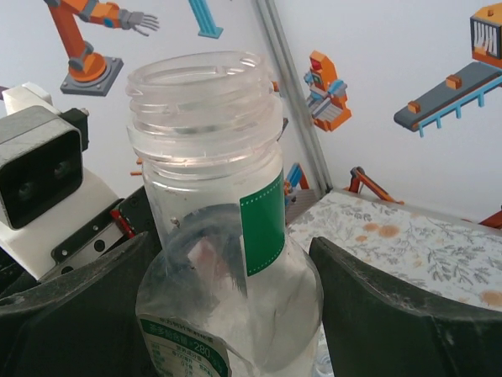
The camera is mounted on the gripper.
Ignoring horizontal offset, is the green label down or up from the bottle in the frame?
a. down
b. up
a
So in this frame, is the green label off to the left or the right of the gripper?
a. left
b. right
b
